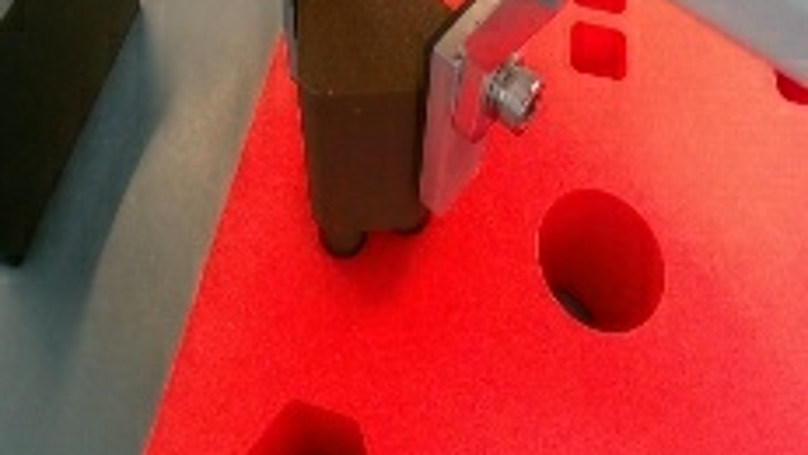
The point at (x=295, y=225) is 0.050 metres above the table.
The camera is 0.192 metres above the table.
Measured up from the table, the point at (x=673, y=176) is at 0.049 metres.
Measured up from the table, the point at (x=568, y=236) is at 0.033 metres.
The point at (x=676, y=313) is 0.049 metres above the table.
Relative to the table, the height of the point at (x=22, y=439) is 0.000 metres.
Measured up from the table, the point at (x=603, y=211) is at 0.044 metres.
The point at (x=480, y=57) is 0.111 metres above the table.
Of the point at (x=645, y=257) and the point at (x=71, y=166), the point at (x=645, y=257) is higher.
